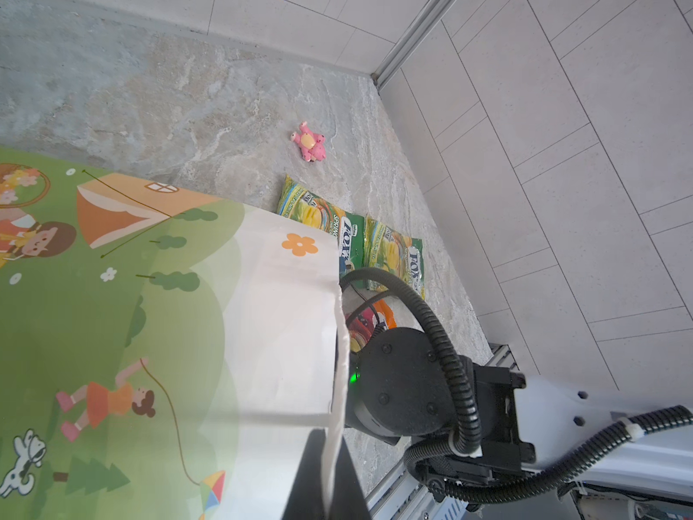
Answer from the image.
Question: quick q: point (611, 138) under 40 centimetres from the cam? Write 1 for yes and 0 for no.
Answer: 0

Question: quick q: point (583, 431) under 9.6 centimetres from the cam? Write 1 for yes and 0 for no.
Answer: 0

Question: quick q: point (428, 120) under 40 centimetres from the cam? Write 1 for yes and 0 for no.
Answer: 0

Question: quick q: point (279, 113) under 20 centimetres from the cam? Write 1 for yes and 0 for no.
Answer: 0

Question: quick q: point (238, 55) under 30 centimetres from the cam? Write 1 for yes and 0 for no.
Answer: 0

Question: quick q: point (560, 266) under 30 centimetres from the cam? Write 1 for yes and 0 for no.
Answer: 0

